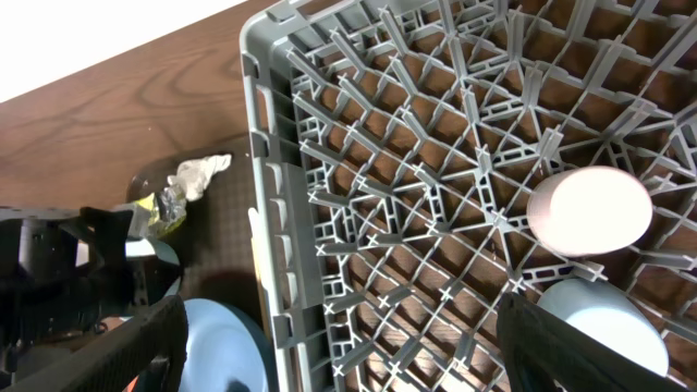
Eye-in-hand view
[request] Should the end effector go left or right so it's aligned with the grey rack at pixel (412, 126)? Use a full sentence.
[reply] For alignment with the grey rack at pixel (412, 126), the direction of travel is right.
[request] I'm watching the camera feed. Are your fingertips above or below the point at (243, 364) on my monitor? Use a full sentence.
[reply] The fingertips appear above the point at (243, 364) in the image.
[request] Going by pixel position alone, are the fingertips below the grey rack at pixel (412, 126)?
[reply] Yes.
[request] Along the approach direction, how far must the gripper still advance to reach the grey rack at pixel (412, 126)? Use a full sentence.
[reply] Depth-wise, along the approach, the grey rack at pixel (412, 126) lies in front of the fingers by 0.260m.
